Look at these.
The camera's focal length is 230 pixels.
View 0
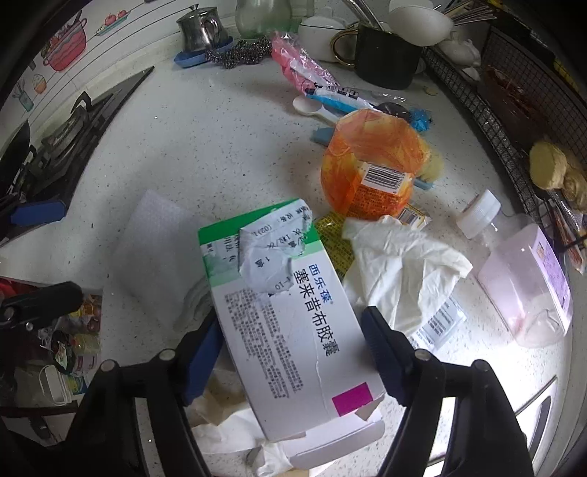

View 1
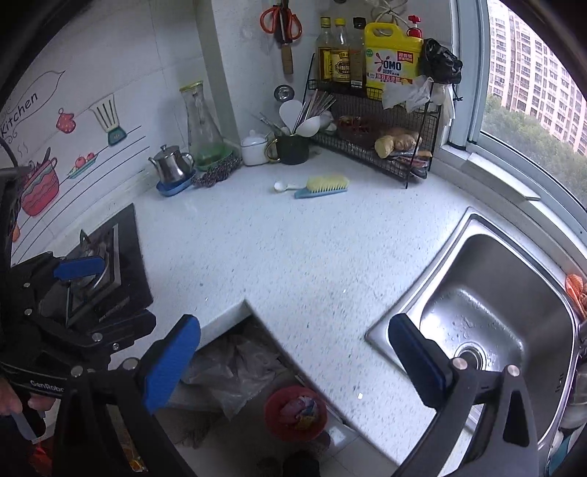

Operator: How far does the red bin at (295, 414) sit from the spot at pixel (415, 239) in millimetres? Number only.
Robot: 786
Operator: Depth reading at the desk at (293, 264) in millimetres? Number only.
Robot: 309
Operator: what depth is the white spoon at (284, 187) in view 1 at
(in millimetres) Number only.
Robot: 436
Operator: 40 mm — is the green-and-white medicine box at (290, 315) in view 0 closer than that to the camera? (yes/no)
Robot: no
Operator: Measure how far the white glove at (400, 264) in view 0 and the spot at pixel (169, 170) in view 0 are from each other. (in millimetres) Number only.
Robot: 206
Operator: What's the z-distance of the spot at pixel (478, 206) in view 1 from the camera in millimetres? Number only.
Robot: 363
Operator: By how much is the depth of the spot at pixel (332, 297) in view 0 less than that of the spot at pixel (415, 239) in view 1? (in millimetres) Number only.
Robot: 224
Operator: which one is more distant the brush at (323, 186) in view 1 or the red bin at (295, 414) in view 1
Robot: red bin
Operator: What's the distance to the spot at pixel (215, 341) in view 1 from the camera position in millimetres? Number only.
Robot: 557
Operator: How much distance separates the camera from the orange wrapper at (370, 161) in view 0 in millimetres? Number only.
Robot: 105
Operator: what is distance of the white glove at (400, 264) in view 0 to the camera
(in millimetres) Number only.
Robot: 108
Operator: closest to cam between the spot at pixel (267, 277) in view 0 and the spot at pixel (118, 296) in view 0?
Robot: spot at pixel (267, 277) in view 0
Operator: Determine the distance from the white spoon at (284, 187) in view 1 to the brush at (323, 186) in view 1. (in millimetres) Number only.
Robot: 81
